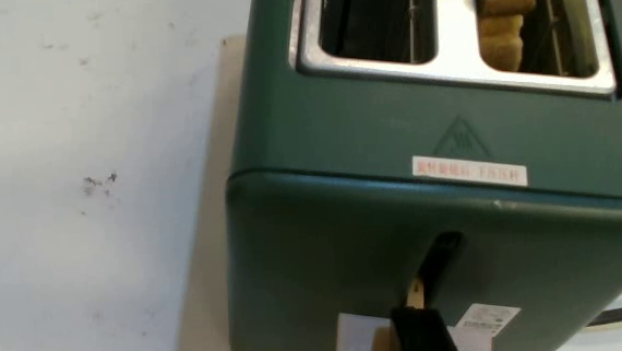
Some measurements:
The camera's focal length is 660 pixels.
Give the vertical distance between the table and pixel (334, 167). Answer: 0.158m
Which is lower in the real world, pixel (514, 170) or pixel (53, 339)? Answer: Pixel (53, 339)
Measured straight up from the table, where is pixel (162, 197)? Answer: 0.000m
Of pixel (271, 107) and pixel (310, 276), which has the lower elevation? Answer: Pixel (310, 276)
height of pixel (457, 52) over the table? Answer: 0.160m
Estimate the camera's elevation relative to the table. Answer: 0.302m
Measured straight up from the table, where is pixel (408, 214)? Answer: 0.152m
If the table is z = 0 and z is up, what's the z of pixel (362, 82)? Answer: 0.160m
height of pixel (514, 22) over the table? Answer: 0.159m
